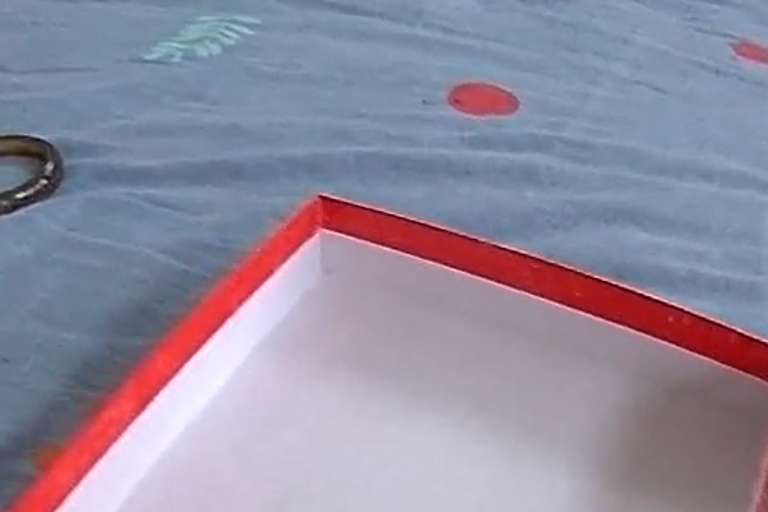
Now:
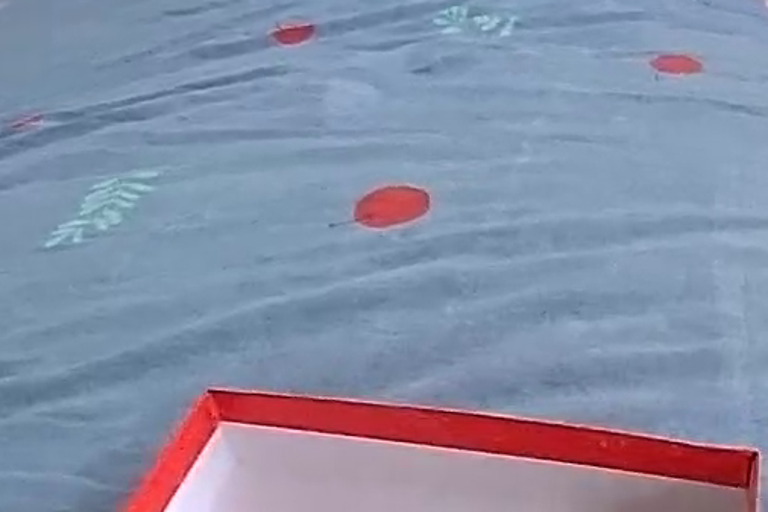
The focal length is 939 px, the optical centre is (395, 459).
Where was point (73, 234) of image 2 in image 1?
[172, 54]
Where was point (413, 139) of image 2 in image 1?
[506, 50]
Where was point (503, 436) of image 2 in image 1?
[581, 295]
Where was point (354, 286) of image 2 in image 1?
[443, 155]
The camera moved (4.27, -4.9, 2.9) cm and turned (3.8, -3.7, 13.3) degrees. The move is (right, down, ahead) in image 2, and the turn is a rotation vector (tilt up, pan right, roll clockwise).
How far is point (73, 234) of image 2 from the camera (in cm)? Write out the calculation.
Match in image 1: (172, 54)
Lens distortion: too large to triangulate
Estimated depth ≈ 55.9 cm
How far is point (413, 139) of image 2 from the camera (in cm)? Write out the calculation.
Match in image 1: (506, 50)
Lens distortion: too large to triangulate
Estimated depth ≈ 60.0 cm
